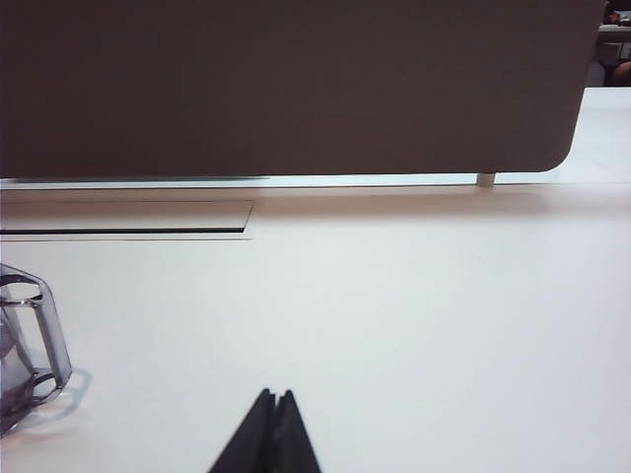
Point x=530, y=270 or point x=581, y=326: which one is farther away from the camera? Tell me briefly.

Farther: point x=530, y=270

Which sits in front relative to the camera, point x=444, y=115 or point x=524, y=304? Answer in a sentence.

It looks like point x=524, y=304 is nearer.

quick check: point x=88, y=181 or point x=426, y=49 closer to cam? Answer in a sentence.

Point x=426, y=49 is the nearer one.

